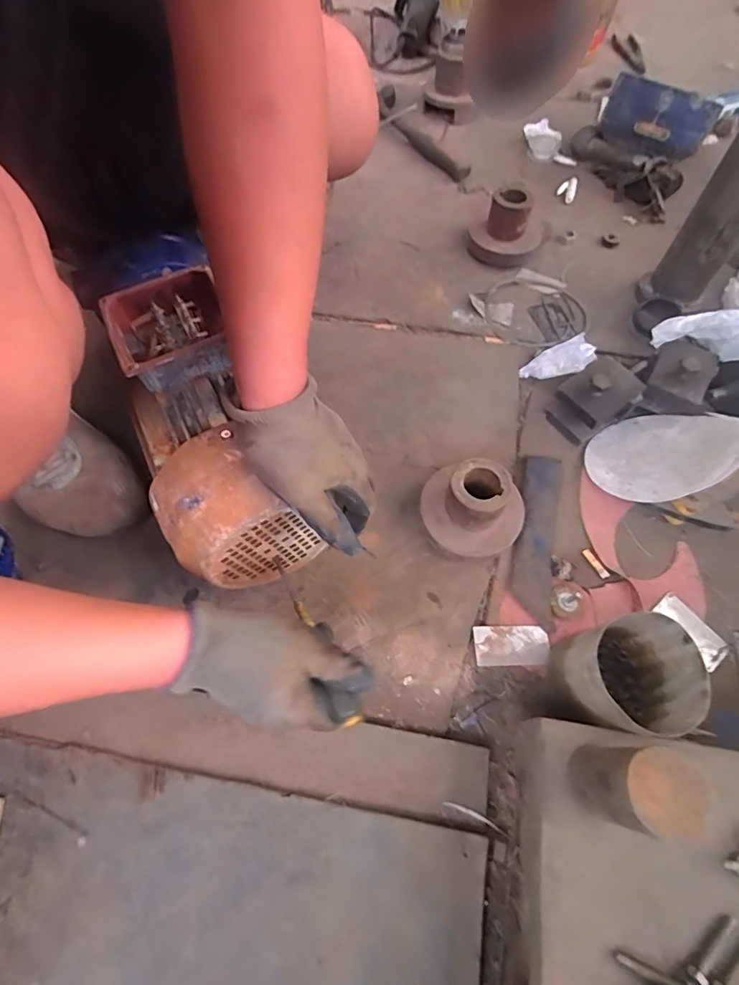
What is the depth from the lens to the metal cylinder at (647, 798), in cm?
33.9
